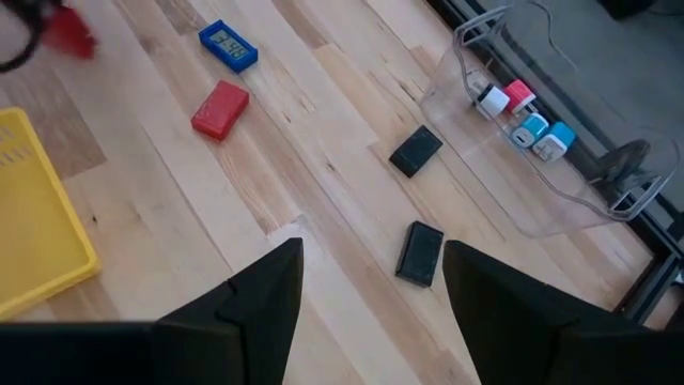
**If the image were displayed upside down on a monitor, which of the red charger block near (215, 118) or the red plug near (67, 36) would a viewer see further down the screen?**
the red plug

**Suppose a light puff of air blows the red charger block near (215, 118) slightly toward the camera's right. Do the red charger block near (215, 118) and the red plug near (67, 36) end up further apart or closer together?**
further apart

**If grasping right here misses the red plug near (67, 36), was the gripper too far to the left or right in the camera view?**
right

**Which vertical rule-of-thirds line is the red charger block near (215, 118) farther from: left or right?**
right

